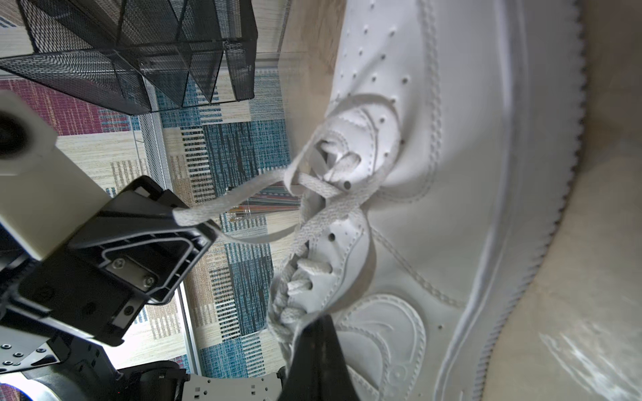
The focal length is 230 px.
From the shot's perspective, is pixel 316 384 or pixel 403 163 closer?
pixel 316 384

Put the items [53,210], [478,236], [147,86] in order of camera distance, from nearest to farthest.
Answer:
[478,236]
[53,210]
[147,86]

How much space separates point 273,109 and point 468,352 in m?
0.74

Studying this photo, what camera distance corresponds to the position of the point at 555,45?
63 mm

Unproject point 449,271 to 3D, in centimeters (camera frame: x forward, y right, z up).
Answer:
(9.0, 5.2, -2.7)

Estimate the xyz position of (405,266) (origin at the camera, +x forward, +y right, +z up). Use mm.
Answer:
(95, 37, -27)

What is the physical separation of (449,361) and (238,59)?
16.77 inches

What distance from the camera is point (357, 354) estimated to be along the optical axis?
4.07 inches

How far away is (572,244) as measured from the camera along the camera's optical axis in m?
0.08

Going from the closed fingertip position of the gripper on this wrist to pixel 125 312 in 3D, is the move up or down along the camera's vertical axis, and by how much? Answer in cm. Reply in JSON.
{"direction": "down", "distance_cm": 2.4}

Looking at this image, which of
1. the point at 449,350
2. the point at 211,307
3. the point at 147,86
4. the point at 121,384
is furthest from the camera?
the point at 211,307

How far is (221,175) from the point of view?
71.7cm

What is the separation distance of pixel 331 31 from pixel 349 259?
0.25m

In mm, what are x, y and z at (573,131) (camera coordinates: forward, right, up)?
(73, 83, 20)

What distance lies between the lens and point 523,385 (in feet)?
0.35

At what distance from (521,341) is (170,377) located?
474 millimetres

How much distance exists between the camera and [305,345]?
7.4cm

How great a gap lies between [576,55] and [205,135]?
766 millimetres

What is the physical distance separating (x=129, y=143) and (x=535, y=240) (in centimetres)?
84.3

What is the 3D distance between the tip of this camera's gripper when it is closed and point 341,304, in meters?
0.02

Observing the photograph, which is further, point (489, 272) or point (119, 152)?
point (119, 152)

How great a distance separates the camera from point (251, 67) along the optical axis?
0.41m

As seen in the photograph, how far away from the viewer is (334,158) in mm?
109

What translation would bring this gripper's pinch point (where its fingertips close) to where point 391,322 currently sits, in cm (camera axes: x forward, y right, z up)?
(0.4, 3.3, -0.1)

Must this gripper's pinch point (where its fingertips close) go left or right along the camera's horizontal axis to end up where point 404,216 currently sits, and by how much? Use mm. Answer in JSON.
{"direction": "right", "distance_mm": 36}

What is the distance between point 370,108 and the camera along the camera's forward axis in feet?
0.27

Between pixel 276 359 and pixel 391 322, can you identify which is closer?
pixel 391 322
